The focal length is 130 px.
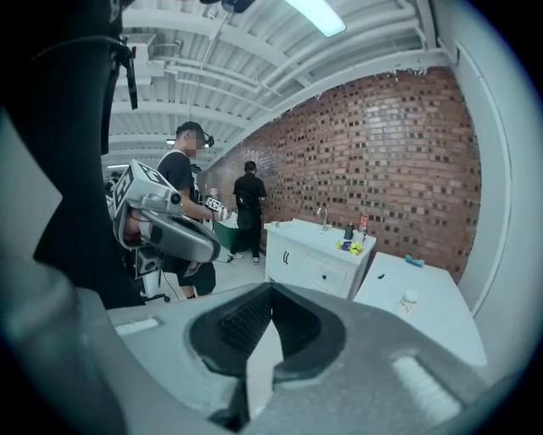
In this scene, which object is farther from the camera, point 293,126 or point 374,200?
point 293,126

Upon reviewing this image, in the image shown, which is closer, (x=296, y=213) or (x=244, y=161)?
(x=296, y=213)

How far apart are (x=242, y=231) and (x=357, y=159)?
1.99m

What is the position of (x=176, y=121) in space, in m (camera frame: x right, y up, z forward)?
(-2.367, 2.437, 2.292)

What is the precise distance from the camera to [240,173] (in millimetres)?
2986

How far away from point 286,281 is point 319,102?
2145 millimetres

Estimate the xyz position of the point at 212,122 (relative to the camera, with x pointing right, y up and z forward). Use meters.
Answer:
(-1.523, 2.458, 2.658)

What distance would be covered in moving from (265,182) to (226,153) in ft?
8.92

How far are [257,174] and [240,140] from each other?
1407 mm

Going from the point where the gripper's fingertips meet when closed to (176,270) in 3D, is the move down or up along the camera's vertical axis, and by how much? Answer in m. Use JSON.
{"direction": "down", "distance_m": 0.023}

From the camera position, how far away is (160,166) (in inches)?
23.35

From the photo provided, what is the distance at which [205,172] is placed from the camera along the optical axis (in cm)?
518.8

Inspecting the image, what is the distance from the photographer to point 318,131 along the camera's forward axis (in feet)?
4.31

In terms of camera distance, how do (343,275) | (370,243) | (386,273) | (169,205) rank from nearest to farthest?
1. (169,205)
2. (386,273)
3. (343,275)
4. (370,243)

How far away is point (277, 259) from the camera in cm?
132.3

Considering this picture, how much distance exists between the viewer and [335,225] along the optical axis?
1.27 meters

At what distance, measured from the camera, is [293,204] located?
1729 millimetres

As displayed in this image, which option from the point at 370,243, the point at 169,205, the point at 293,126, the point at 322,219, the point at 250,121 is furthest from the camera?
the point at 250,121

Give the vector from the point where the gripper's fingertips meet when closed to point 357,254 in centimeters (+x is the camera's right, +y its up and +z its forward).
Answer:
(54.7, -17.0, 60.9)

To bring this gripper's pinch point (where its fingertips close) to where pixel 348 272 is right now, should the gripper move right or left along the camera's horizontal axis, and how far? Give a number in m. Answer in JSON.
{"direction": "right", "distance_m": 0.507}

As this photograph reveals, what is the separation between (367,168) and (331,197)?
46.0 centimetres

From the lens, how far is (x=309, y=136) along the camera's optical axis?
1424 millimetres

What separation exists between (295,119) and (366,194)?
4.648 feet

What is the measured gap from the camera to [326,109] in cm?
118.3

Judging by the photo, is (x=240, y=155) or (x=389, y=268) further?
(x=240, y=155)

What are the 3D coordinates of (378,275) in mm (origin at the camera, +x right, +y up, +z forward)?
(569, -301, 540)

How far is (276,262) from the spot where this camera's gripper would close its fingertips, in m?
1.31
